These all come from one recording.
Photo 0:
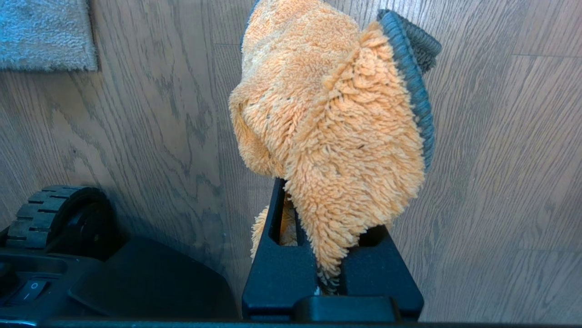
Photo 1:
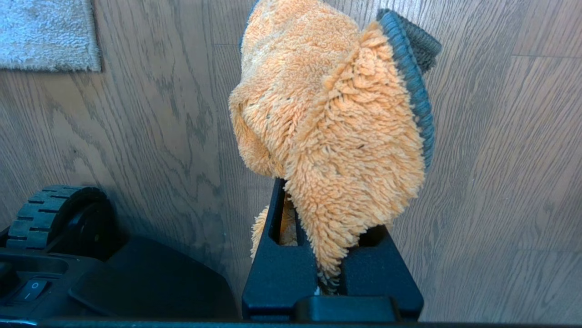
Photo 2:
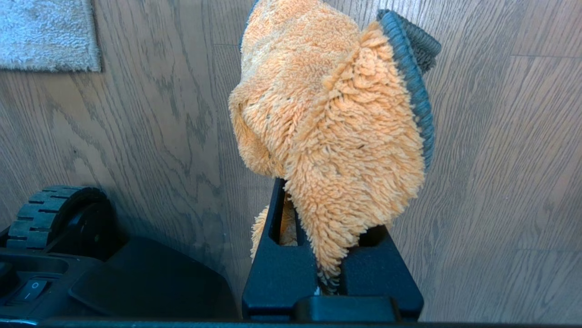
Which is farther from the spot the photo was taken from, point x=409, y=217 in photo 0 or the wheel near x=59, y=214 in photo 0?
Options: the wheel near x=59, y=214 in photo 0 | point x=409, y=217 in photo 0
point x=409, y=217 in photo 0
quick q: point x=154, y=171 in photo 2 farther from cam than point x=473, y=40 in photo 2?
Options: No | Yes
Yes
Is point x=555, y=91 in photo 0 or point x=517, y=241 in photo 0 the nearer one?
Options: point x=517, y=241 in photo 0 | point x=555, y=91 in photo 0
point x=555, y=91 in photo 0
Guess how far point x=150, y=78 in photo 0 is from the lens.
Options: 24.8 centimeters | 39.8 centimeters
39.8 centimeters
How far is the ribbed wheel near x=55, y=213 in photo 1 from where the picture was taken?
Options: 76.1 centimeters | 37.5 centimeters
37.5 centimeters
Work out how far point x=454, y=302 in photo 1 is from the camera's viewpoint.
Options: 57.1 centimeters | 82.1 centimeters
57.1 centimeters
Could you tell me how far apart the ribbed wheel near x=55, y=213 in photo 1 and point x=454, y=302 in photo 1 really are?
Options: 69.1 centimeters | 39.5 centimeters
69.1 centimeters
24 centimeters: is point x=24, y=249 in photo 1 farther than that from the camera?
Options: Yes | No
Yes
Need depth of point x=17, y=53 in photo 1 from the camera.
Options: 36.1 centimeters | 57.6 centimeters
36.1 centimeters
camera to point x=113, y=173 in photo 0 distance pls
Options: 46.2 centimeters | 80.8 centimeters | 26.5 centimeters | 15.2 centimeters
46.2 centimeters
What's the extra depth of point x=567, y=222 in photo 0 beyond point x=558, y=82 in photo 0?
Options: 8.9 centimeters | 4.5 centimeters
8.9 centimeters
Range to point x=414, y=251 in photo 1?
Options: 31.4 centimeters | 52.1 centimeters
52.1 centimeters
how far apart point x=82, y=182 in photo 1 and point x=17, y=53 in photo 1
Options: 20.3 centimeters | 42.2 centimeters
20.3 centimeters
